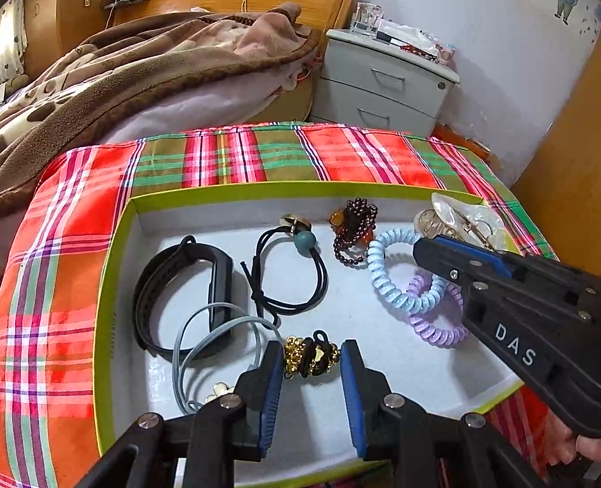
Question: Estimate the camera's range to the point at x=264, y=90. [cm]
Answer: 53.3 cm.

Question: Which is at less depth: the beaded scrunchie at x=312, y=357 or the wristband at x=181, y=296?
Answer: The beaded scrunchie.

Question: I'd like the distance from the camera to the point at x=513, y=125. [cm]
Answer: 90.0 cm.

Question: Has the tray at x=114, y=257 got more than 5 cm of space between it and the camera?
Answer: Yes.

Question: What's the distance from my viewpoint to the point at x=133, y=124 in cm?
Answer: 31.3 cm.

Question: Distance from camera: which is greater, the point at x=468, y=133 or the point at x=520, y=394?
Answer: The point at x=468, y=133.

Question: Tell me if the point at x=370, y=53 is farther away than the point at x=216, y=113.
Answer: Yes.

